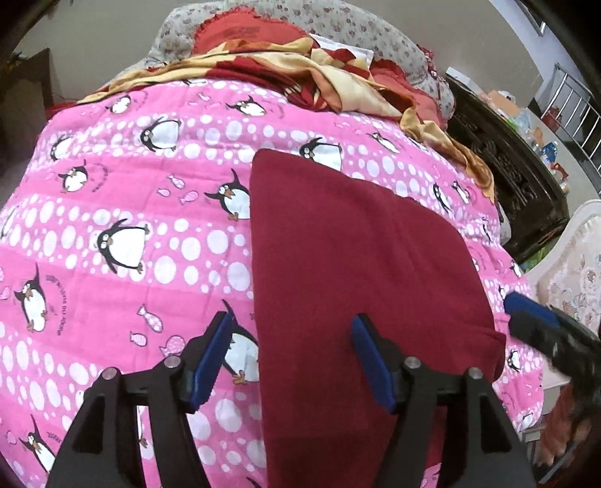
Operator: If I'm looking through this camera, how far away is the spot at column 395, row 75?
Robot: 642 mm
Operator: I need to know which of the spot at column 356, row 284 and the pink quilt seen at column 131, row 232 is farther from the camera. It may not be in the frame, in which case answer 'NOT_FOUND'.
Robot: the pink quilt seen at column 131, row 232
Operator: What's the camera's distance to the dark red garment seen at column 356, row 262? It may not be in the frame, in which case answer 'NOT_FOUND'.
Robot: 149 mm
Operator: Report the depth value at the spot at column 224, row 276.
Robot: 179 mm
